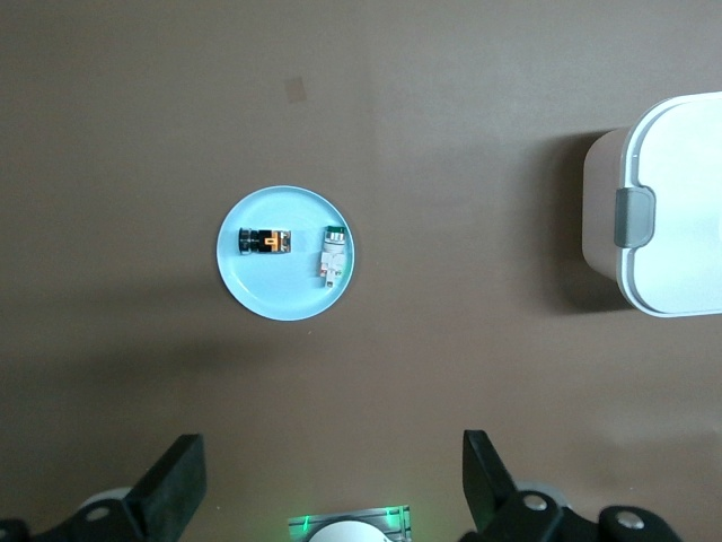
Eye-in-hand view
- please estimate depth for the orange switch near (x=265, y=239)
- Approx. 57.0 centimeters.
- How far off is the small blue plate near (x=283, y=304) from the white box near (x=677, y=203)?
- Approx. 49.0 centimeters.
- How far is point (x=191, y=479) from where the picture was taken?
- Approx. 13.7 centimeters.
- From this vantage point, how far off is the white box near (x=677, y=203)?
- Approx. 46.2 centimeters.
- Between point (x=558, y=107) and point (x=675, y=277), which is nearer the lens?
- Point (x=675, y=277).
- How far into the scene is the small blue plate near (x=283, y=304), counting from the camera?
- Approx. 62.1 centimeters.
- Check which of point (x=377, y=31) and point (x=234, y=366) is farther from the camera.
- Point (x=234, y=366).
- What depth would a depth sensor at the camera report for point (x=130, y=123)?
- Approx. 56.1 centimeters.
